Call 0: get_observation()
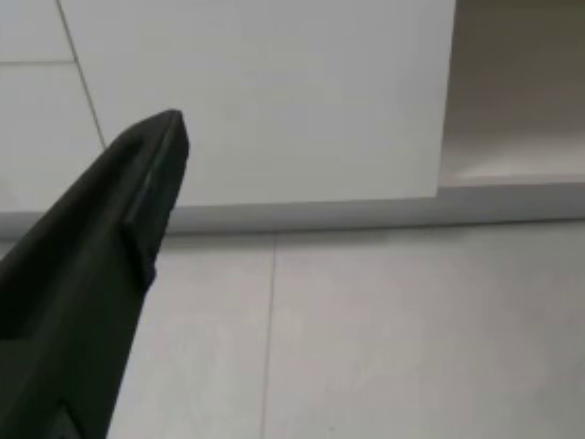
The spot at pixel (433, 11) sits 26.2 inches from the camera.
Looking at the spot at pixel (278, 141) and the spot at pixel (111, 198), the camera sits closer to the spot at pixel (111, 198).
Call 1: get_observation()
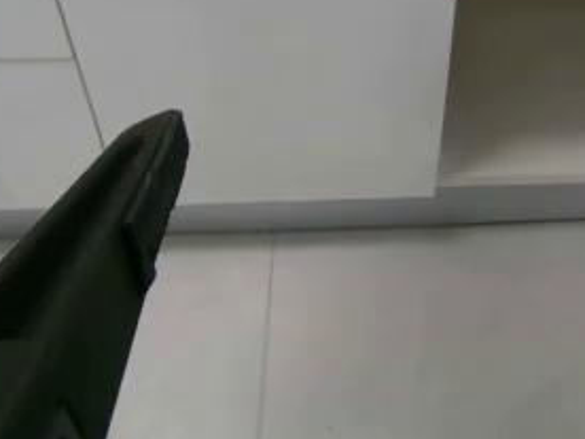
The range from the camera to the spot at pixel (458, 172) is 34.2 inches.
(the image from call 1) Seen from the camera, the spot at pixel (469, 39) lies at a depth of 40.1 inches.
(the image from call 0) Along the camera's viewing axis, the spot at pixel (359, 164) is 31.8 inches out.
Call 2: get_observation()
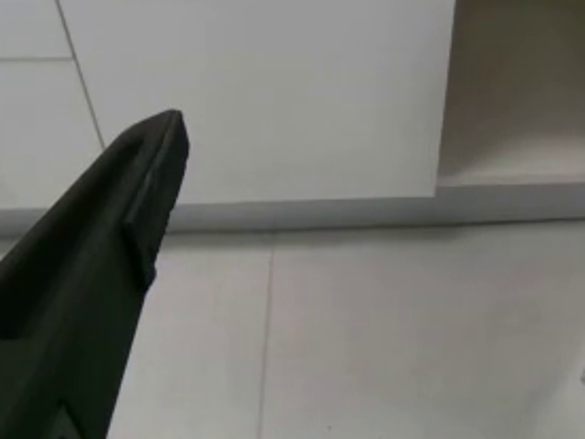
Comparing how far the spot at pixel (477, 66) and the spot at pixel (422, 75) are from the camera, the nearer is the spot at pixel (422, 75).
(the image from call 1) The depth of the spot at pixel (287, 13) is 26.9 inches.
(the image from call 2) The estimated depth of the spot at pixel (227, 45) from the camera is 28.1 inches.
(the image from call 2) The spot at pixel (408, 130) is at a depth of 30.3 inches.
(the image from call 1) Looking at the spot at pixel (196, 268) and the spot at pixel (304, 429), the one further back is the spot at pixel (196, 268).
